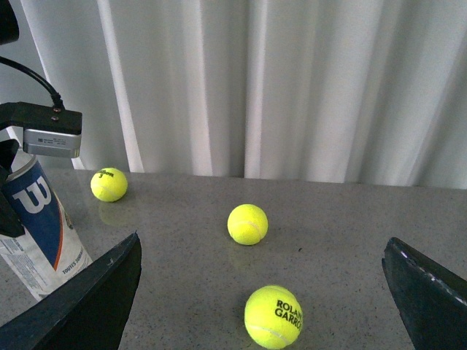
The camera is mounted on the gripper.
how far forward along the gripper's pointing direction is the can relative to the finger tips
I need it in meters.
Answer: 0.137
Tell me the up/down offset of the can relative to the end effector's line of sight in the wrist image. I need it in meters.
Answer: down 0.143
is the gripper right of the can
(Y/N)
Answer: Y
